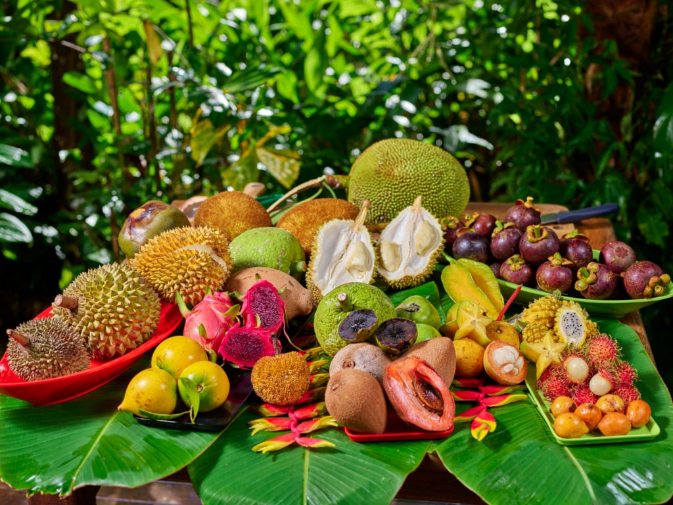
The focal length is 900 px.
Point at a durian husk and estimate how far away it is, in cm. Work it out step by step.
Position in the image: (111, 310)
Endpoints: (57, 296), (158, 320)
Size in the image = sqrt((158 - 57)**2 + (320 - 296)**2) = 104 px
Actual size ~ 16.5 cm
Distance from the camera = focal length * actual size / size in the image = 900 * 16.5 / 104 = 142.8 cm
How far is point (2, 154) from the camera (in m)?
2.351
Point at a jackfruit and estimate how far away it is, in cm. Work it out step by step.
Position in the image: (404, 175)
Endpoints: (348, 175), (469, 183)
Size in the image = sqrt((469 - 348)**2 + (183 - 175)**2) = 121 px
Actual size ~ 27.1 cm
Distance from the camera = focal length * actual size / size in the image = 900 * 27.1 / 121 = 201.6 cm
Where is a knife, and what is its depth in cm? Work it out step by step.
Position in the image: (578, 214)
Endpoints: (541, 220), (618, 206)
Size in the image = sqrt((618 - 541)**2 + (220 - 206)**2) = 78 px
Actual size ~ 17.6 cm
Distance from the camera = focal length * actual size / size in the image = 900 * 17.6 / 78 = 203.1 cm
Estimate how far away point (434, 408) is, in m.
1.298
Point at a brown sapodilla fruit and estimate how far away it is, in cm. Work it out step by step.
Position in the image: (357, 400)
Endpoints: (330, 373), (384, 431)
Size in the image = sqrt((384 - 330)**2 + (431 - 373)**2) = 79 px
Actual size ~ 11.1 cm
Distance from the camera = focal length * actual size / size in the image = 900 * 11.1 / 79 = 126.5 cm
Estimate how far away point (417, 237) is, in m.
1.769
